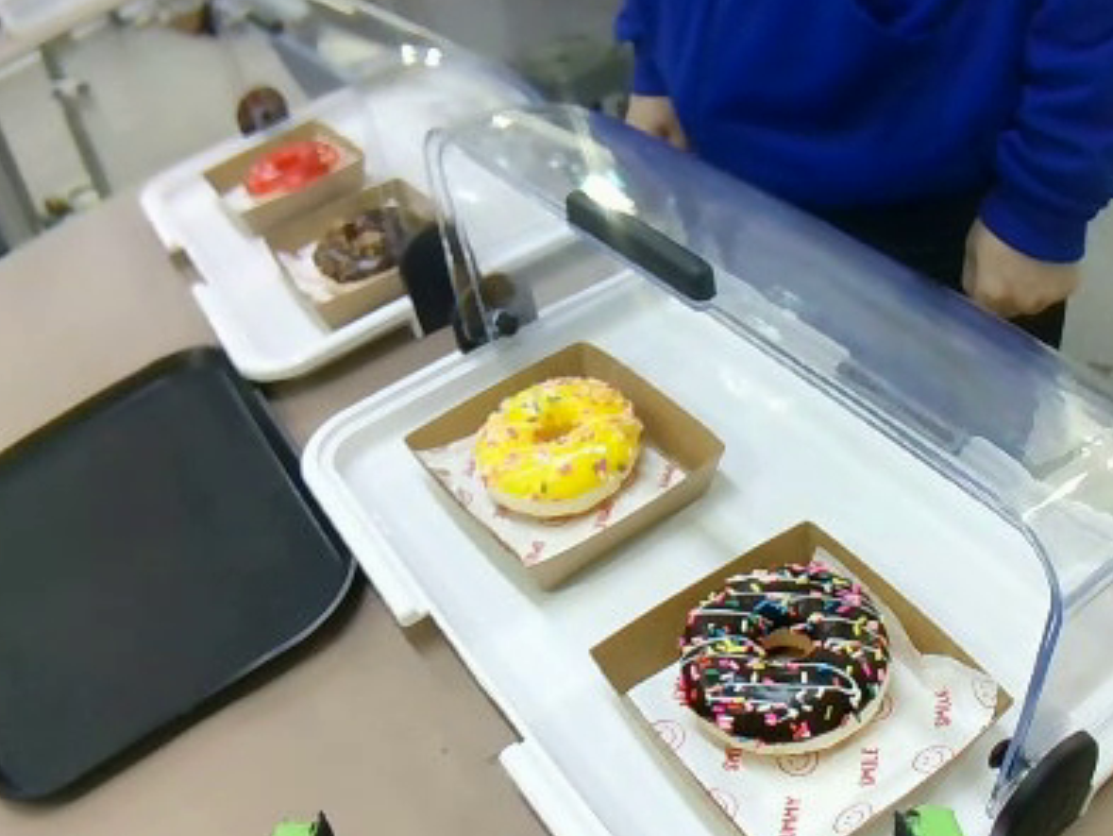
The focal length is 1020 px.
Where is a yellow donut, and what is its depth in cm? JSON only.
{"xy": [556, 449], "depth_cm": 55.2}
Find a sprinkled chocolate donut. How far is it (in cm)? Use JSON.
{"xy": [783, 650], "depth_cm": 44.1}
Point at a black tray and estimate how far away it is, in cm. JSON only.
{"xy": [143, 556], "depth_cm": 58.2}
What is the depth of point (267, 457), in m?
0.629
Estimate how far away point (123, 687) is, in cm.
51.1
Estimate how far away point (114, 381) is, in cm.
72.3
